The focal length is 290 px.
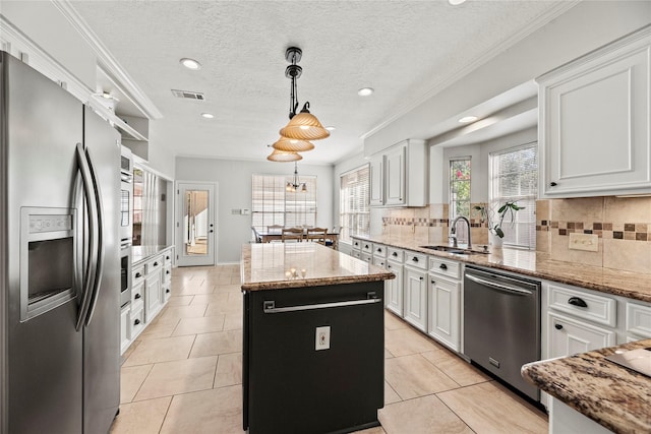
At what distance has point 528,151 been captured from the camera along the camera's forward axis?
2.92 m

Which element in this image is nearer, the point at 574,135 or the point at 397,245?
the point at 574,135

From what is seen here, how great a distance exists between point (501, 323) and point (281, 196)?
6016 millimetres

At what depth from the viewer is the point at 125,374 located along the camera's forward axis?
229cm

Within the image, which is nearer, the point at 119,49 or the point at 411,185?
the point at 119,49

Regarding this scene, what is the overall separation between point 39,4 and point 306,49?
1678mm

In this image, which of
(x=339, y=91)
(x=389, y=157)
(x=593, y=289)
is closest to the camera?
(x=593, y=289)

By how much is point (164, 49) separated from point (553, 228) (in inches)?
139

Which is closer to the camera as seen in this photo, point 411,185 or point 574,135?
point 574,135

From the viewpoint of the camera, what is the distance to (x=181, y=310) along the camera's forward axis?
377cm

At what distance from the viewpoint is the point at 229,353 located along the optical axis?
2.66 meters

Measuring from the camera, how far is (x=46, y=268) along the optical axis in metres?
1.14

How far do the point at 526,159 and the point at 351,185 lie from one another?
13.4 feet

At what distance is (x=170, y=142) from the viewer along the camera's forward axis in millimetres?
5516

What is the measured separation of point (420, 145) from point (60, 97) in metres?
3.55

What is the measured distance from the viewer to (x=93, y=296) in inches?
50.4

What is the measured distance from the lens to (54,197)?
1078 mm

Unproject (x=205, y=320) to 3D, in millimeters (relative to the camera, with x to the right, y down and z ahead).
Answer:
(-1418, 1231, 3418)

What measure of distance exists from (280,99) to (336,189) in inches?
171

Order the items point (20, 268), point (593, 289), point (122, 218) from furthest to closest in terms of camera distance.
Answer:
point (122, 218) → point (593, 289) → point (20, 268)

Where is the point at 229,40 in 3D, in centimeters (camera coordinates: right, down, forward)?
(-76, -140, 229)

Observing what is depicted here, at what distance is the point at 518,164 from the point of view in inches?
120

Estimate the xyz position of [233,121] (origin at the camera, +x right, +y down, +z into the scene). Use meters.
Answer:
(-1.38, -1.43, 4.30)
